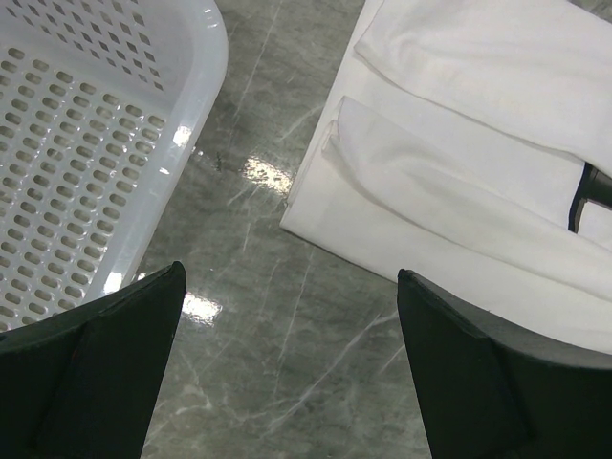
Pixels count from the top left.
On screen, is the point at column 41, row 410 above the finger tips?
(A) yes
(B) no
(B) no
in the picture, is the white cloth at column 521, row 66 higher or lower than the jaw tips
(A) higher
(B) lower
(A) higher
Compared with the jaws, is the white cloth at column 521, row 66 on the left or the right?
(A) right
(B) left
(A) right
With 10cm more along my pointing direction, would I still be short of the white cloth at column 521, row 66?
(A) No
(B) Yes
(B) Yes
